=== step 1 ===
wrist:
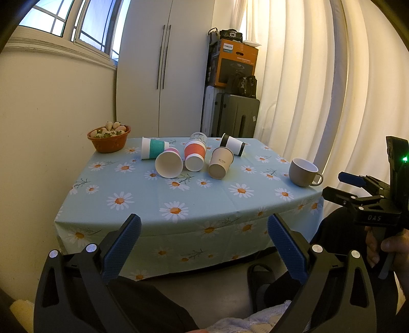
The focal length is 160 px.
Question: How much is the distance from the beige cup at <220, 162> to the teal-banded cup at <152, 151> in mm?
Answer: approx 217 millimeters

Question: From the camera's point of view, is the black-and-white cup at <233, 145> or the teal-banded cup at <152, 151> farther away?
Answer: It would be the black-and-white cup.

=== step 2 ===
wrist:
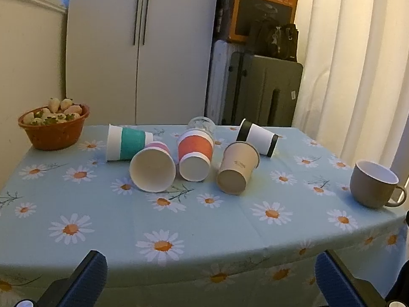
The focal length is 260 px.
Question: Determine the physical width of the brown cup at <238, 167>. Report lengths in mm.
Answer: Roughly 57 millimeters.

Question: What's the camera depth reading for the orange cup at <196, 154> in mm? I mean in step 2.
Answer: 443 millimeters.

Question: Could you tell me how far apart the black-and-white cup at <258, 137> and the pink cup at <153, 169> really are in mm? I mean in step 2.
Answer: It comes to 273 millimeters.

